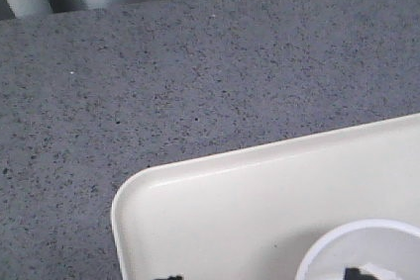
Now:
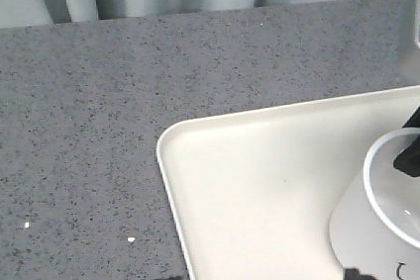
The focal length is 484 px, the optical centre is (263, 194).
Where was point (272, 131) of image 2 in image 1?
[262, 174]
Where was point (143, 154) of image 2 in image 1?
[96, 212]
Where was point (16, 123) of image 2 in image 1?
out of view
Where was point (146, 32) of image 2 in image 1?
[106, 30]
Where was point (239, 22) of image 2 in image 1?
[226, 12]
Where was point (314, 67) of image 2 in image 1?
[319, 77]
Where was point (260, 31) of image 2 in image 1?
[252, 25]
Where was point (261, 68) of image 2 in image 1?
[251, 81]
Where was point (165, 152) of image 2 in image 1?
[123, 213]
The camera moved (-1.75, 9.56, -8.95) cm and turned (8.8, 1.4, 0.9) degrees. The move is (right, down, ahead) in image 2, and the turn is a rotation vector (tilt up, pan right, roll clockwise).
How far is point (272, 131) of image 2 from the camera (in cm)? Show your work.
Match in image 1: (262, 174)
Lens distortion: small
Without the rotation = (262, 174) rotated by (-8.8, -1.4, -0.9) degrees = (250, 249)
Shift in y = 249 - 131 = 118 px
Pixels from centre = 249 - 194 = 55 px
Depth = (focal length * move down - pixels from centre * move ahead) / shift = (484 * 9.56 - 55 * (-8.95)) / 118 = (4627.04 - (-492.25)) / 118 = 5119.29 / 118 = 43.4 cm
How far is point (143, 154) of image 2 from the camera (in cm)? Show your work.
Match in image 1: (96, 212)
Lens distortion: small
Without the rotation = (96, 212) rotated by (-8.8, -1.4, -0.9) degrees = (80, 291)
Shift in y = 291 - 154 = 137 px
Pixels from centre = 291 - 194 = 97 px
Depth = (focal length * move down - pixels from centre * move ahead) / shift = (484 * 9.56 - 97 * (-8.95)) / 137 = (4627.04 - (-868.15)) / 137 = 5495.19 / 137 = 40.1 cm
